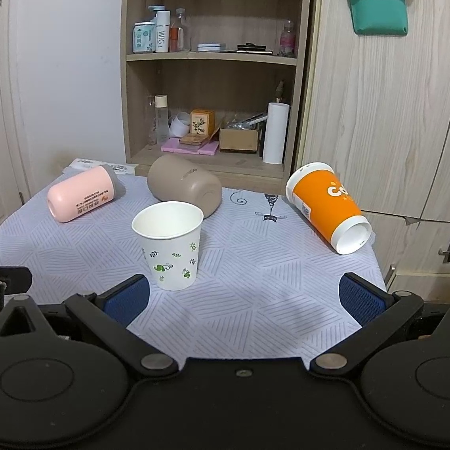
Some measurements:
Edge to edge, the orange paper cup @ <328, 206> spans 68 mm.
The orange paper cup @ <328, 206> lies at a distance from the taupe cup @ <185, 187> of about 196 mm.
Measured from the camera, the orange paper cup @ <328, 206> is 391 mm away.
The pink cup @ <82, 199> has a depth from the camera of 392 mm.
